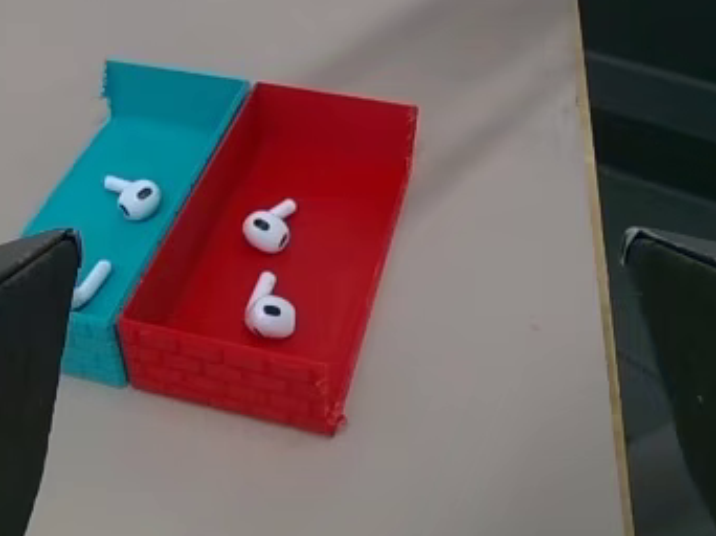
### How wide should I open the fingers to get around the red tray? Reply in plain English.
Somewhere near 8 cm.

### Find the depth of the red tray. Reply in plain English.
Somewhere near 35 cm.

